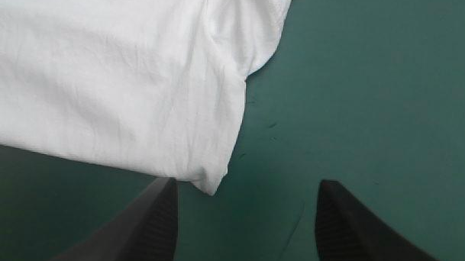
Along the gripper's pointing direction, the T-shirt at (133, 42) lies ahead of the fingertips by 18 cm.
The T-shirt at (133, 42) lies to the gripper's left.
To line the gripper up with the T-shirt at (133, 42) in its own frame, it must move 2 cm up.
